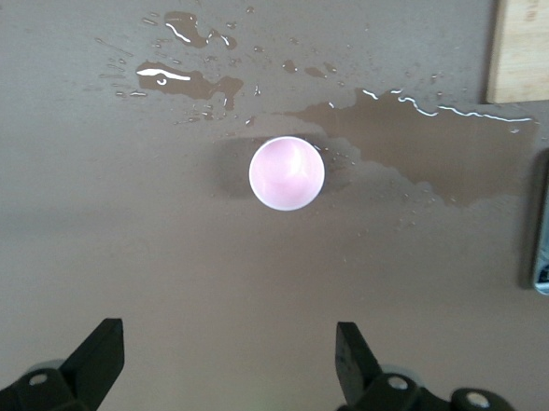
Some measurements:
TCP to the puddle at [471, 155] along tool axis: 12 inches.
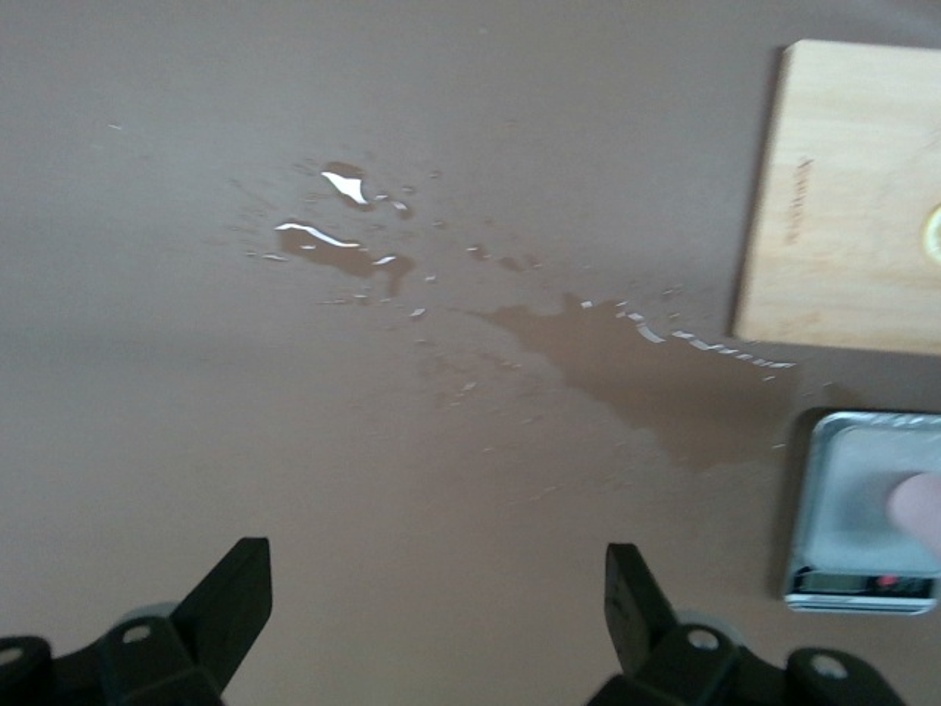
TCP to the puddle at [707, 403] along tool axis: 14 inches.
